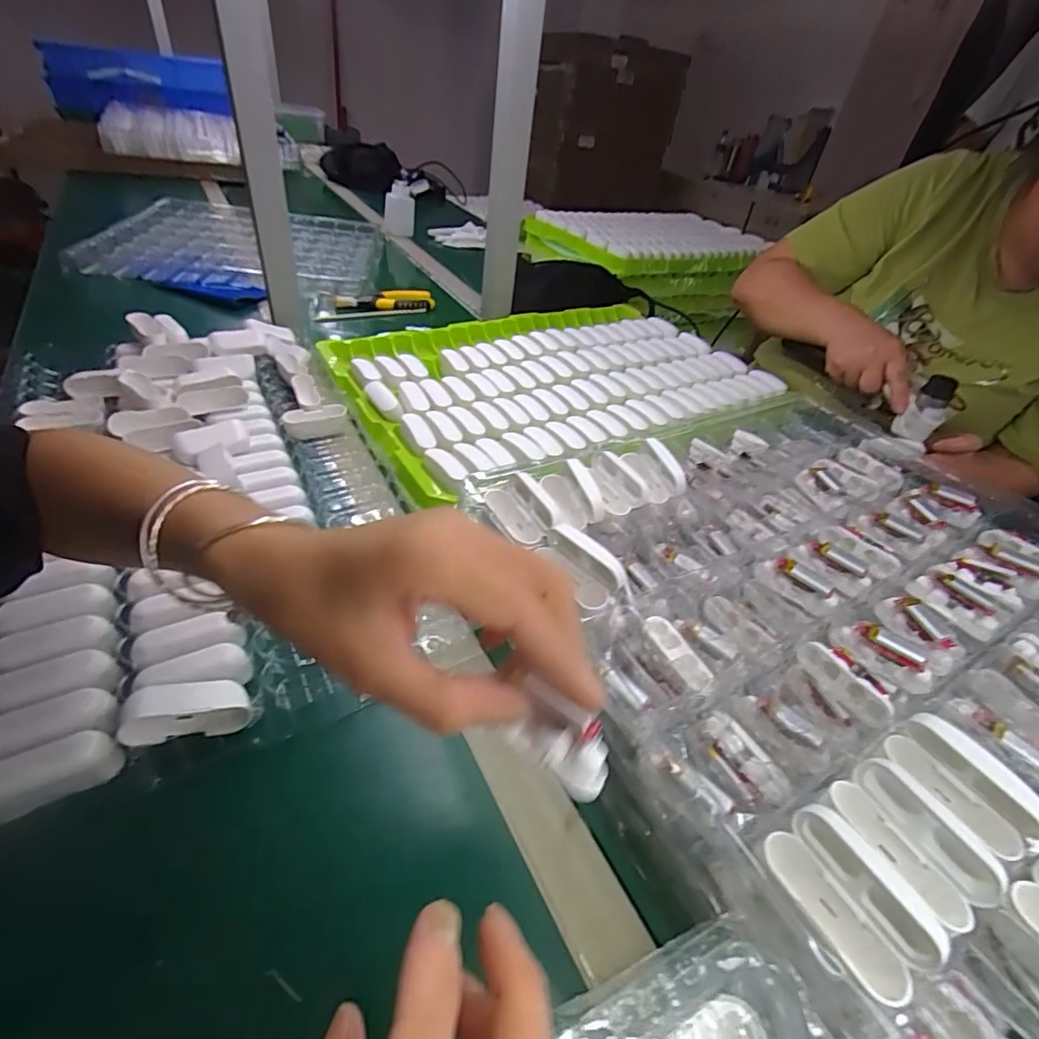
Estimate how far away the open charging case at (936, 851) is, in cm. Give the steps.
Opposite edges: (859, 766), (994, 907)
Actual size: about 9.2 cm
Apparent size = sqrt((994 - 859)^2 + (907 - 766)^2) = 195 px
Focal length: about 520 px
Distance = focal length * actual size / apparent size = 520 * 9.2 / 195 = 24.5 cm
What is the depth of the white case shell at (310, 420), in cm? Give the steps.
Opposite edges: (281, 428), (348, 417)
Actual size: about 7.4 cm
Apparent size = sqrt((348 - 281)^2 + (428 - 417)^2) = 68 px
Distance = focal length * actual size / apparent size = 520 * 7.4 / 68 = 56.6 cm
